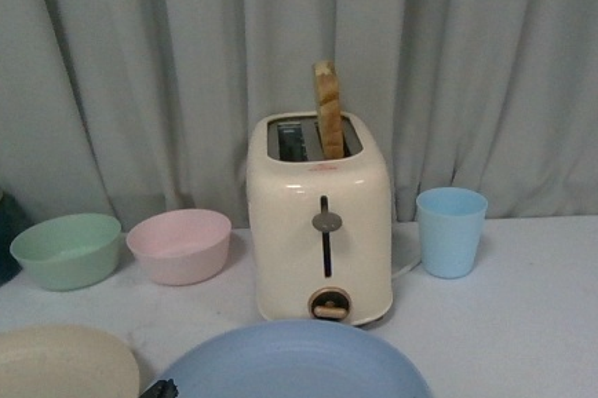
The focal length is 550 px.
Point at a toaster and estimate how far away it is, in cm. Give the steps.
Pixel: (320, 212)
Edge pixels: (250, 219), (390, 218)
Apparent size = √((390 − 250)² + (219 − 218)²) = 140 px
Physical size ≈ 12.5 cm
Distance = focal length × physical size ÷ apparent size = 550 × 12.5 ÷ 140 = 49.1 cm
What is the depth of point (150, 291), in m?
0.610
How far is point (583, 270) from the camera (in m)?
0.621
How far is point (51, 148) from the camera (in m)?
0.642
